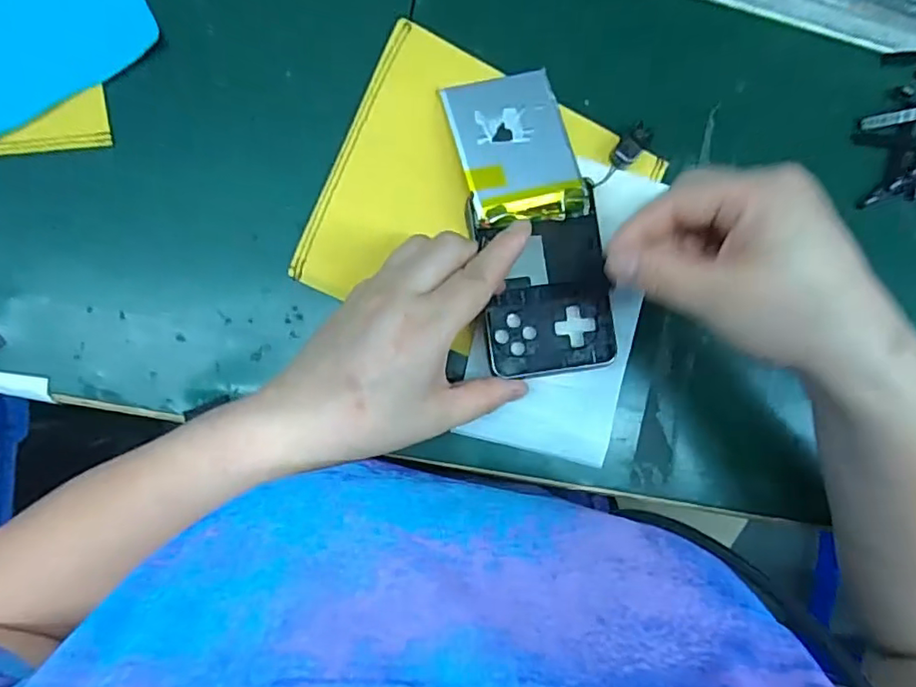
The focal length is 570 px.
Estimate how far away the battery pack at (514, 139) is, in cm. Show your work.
Endpoints: (494, 78), (534, 221)
Physical size ≈ 8.2 cm
Size in the image = √((534 - 494)² + (221 - 78)²) = 148 px
Distance = focal length · physical size / size in the image = 570 · 8.2 / 148 = 31.6 cm
